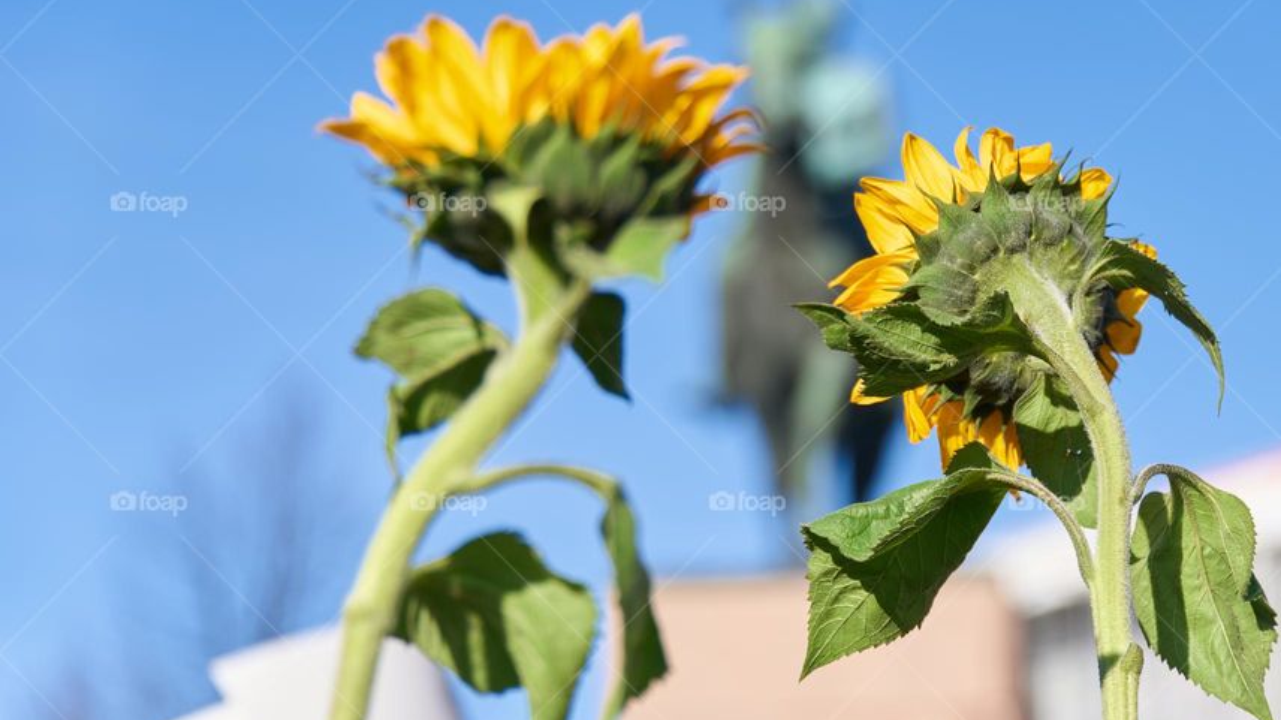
The straight-line distance between the sunflower head at x=545, y=133 and the green leaf at x=1205, y=592 is 0.285 m.
Along the camera's viewing axis, the spot at pixel x=891, y=261 is 0.955 m out.
The camera sees the sunflower head at x=545, y=133 at a depth of 0.944 m.
The distance from the camera to the spot at pixel x=518, y=590 is 0.900 m.
Straight-line distance, the spot at pixel x=891, y=261 to the spot at pixel x=623, y=127: 0.107 m.
Between the spot at pixel x=623, y=127 and the green leaf at x=1205, y=592, the one lying at greater depth is the spot at pixel x=623, y=127.
